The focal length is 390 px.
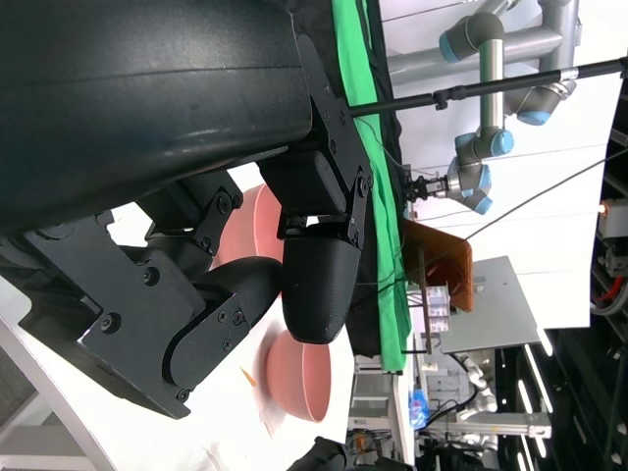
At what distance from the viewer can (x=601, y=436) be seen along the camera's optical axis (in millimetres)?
3930

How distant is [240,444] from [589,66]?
2.926 feet

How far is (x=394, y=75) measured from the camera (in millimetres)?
1633

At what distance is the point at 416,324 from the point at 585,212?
1402 millimetres

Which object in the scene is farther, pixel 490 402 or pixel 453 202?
pixel 490 402

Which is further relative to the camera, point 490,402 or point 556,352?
point 556,352

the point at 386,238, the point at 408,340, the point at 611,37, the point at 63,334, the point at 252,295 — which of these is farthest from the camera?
the point at 611,37

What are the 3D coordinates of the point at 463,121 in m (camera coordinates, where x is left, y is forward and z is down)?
(-0.678, 1.820, -0.537)

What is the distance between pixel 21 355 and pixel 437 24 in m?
1.922

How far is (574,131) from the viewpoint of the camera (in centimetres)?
188.9

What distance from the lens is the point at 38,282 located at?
0.074m

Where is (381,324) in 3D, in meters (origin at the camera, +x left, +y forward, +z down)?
(-0.175, 1.098, 0.251)

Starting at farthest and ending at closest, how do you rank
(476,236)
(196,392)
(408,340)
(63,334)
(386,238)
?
(476,236)
(408,340)
(386,238)
(196,392)
(63,334)

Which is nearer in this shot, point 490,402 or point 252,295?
point 252,295

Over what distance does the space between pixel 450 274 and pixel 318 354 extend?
32.06 inches

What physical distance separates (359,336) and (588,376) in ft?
14.287

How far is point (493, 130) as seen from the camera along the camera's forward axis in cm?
123.6

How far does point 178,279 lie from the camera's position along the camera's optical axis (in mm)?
93

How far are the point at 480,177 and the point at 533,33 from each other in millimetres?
686

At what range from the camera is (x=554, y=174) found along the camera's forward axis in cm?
202.3

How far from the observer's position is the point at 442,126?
72.68 inches

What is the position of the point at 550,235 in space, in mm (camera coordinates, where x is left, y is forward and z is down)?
(-1326, 2211, 3)

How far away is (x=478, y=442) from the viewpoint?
2.837 m
